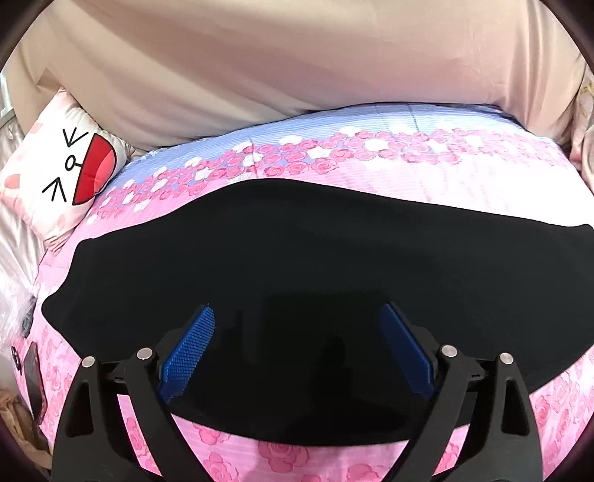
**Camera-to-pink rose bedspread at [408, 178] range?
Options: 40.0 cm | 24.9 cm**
24.9 cm

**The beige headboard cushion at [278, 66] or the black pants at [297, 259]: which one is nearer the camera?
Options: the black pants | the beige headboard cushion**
the black pants

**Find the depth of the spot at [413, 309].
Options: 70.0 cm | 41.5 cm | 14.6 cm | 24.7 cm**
14.6 cm

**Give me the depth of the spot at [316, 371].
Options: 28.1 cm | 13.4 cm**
13.4 cm

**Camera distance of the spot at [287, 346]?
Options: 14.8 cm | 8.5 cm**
14.8 cm

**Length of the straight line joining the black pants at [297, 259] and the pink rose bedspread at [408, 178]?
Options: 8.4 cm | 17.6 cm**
17.6 cm

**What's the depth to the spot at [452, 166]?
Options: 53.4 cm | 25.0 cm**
25.0 cm

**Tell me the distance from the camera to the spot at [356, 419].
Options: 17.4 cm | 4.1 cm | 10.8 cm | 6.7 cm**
10.8 cm

